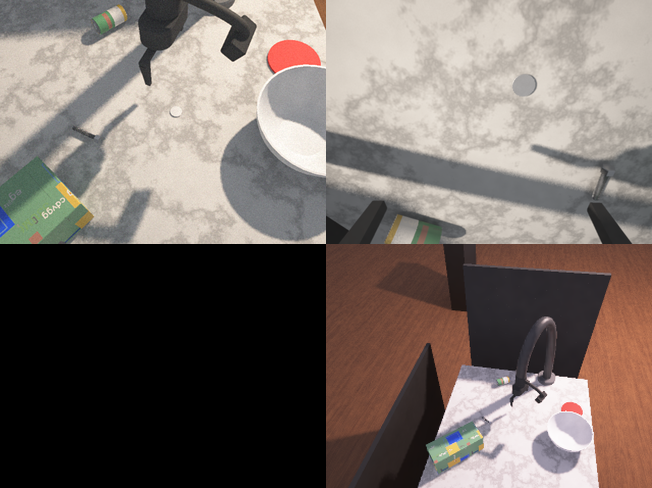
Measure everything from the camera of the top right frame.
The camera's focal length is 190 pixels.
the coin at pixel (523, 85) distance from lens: 6.6 inches.
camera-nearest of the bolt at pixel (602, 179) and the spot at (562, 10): The spot at (562, 10).
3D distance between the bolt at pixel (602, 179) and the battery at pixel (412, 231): 9.1 inches.
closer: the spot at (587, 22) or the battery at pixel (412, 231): The spot at (587, 22).
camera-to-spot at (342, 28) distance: 5.7 inches.
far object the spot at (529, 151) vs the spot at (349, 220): The spot at (349, 220).
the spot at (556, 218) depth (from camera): 10.3 inches.
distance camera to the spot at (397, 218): 9.3 inches.
